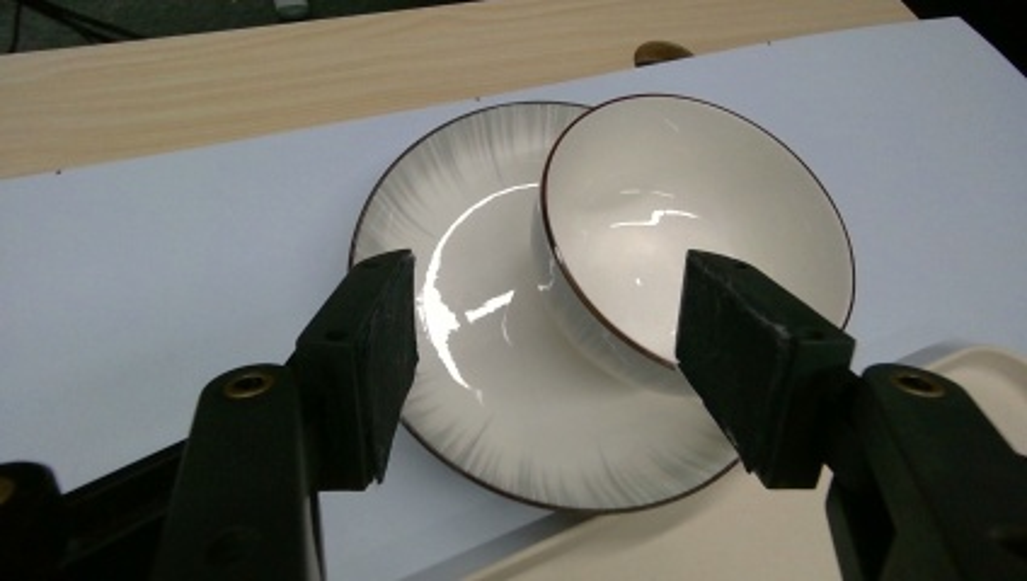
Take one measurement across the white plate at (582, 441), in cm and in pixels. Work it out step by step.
True span: about 16.8 cm
Edge pixels: (436, 130), (601, 510)
Span in pixels = sqrt((601 - 436)^2 + (510 - 130)^2) = 414 px
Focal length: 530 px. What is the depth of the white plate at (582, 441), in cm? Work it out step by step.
Distance = focal length * true span / span in pixels = 530 * 16.8 / 414 = 21.5 cm
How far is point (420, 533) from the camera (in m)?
0.192
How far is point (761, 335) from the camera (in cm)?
7.8
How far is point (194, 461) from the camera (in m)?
0.058
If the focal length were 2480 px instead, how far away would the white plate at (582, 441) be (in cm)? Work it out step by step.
Distance = focal length * true span / span in pixels = 2480 * 16.8 / 414 = 100.6 cm
